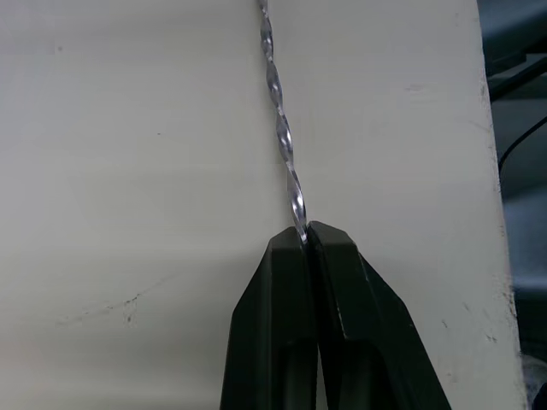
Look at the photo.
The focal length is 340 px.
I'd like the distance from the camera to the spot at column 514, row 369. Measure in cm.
~9.1 centimeters
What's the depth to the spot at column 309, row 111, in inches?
~4.7 inches
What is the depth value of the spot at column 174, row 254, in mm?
~115 millimeters
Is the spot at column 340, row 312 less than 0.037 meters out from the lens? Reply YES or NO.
NO
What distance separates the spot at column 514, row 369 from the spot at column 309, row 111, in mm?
~99 millimeters
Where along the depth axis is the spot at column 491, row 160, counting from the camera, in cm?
~10.8 centimeters
